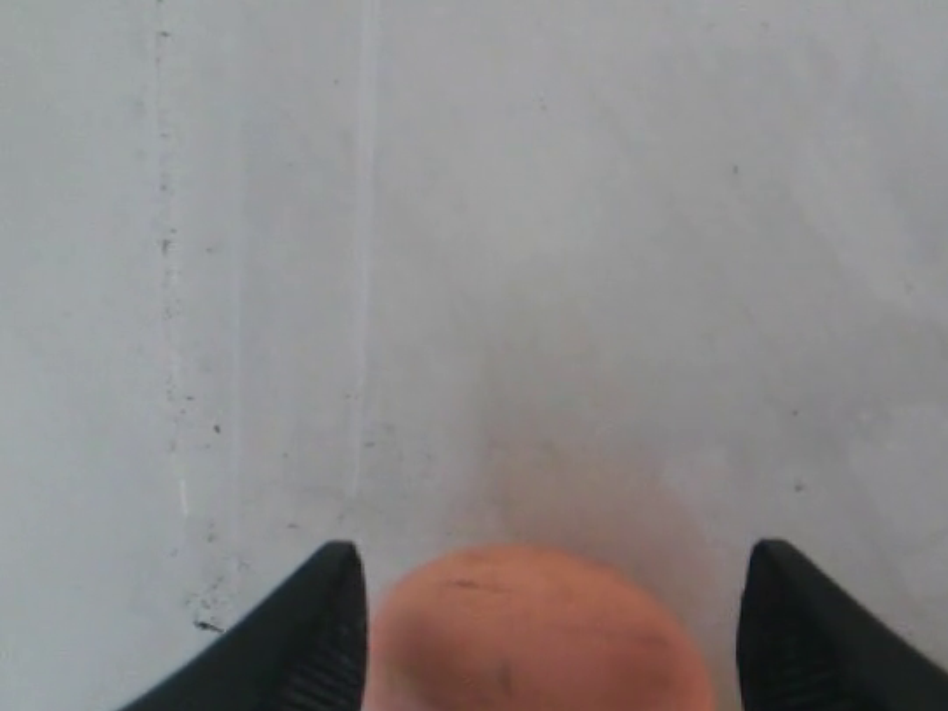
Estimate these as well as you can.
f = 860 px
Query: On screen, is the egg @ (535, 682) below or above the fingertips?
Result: below
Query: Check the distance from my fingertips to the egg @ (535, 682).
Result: 1.3 cm
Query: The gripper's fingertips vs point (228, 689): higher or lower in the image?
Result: higher
